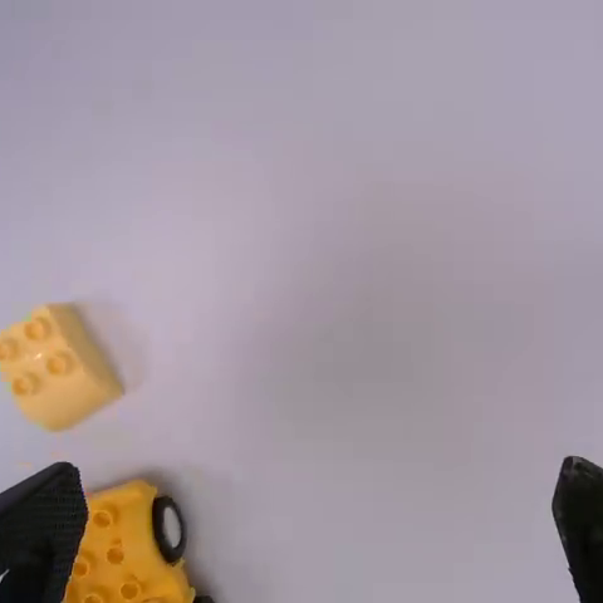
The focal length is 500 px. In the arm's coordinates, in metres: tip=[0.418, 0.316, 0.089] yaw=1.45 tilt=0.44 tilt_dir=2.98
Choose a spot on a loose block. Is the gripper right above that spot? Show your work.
Loose block: at (55, 367)
Where the gripper would land: (313, 381)
Offset right in the picture ≈ -0.103 m
Offset up in the picture ≈ 0.011 m
Picture right, in the arm's axes = (cos(yaw), sin(yaw)) = (cos(1.45), sin(1.45)) = (0.121, 0.993)
Picture up, in the arm's axes = (-sin(yaw), cos(yaw)) = (-0.993, 0.121)
Move = offset right * picture right + offset up * picture up = -0.103 * (0.121, 0.993) + 0.011 * (-0.993, 0.121) = (-0.023, -0.101) m
New position = tip + move = (0.418, 0.316) + (-0.023, -0.101) = (0.395, 0.215) m
Distance to move = sqrt((-0.023)^2 + (-0.101)^2) = 0.104 m
Lined up (within 0.02 m)? 0.104 >= 0.02, so no
